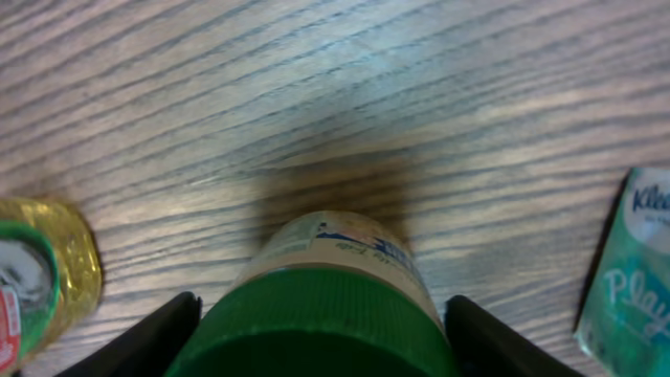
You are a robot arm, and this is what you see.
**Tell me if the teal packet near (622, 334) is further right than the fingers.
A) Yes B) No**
A)

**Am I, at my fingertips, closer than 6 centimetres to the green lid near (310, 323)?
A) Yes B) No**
A)

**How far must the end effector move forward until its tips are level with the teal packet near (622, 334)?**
0.5 inches

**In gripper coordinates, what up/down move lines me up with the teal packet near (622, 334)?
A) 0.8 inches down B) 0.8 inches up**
A)

